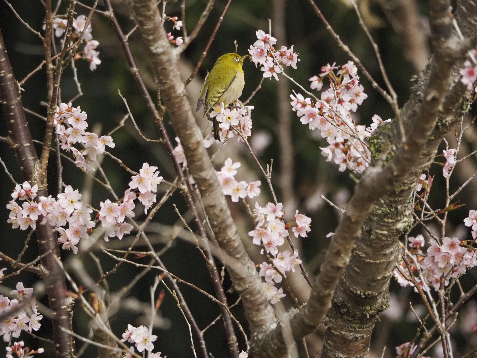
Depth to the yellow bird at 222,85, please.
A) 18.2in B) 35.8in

B

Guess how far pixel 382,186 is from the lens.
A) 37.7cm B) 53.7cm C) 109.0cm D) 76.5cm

B

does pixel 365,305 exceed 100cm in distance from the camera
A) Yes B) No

B

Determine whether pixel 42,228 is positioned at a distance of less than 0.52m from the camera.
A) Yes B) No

B

